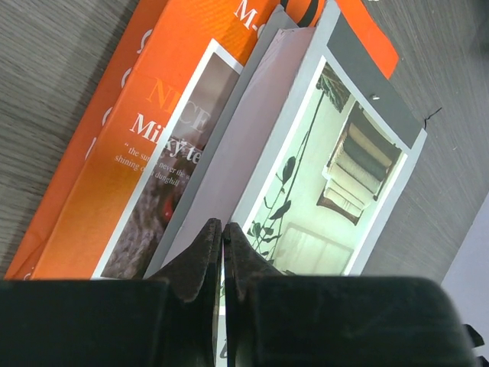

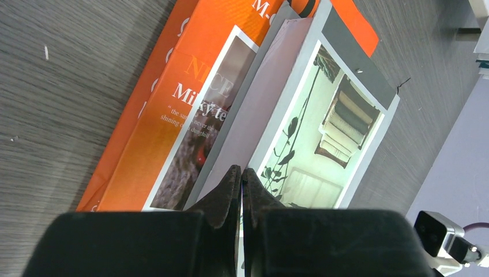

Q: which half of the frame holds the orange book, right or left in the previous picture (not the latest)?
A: left
